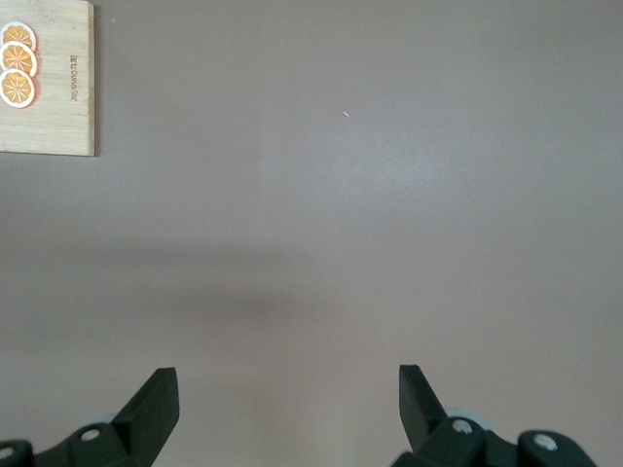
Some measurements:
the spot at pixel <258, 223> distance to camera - 62.4 cm.
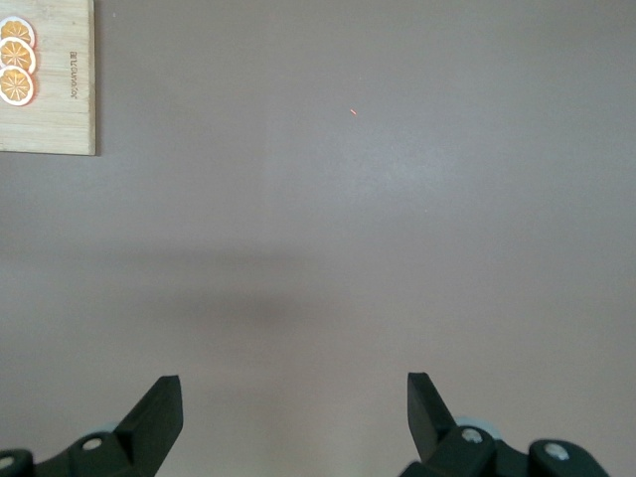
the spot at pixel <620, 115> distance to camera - 59.4 cm.
